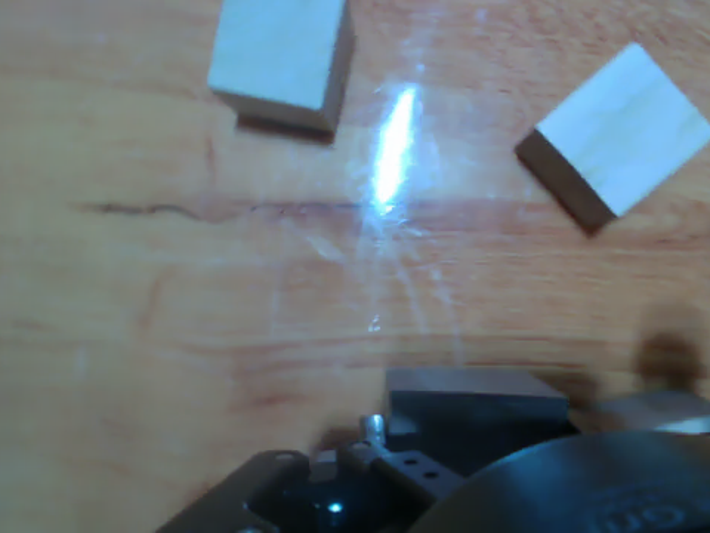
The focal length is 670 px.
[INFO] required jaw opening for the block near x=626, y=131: 6.6 centimeters
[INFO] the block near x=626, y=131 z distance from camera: 26.4 centimeters
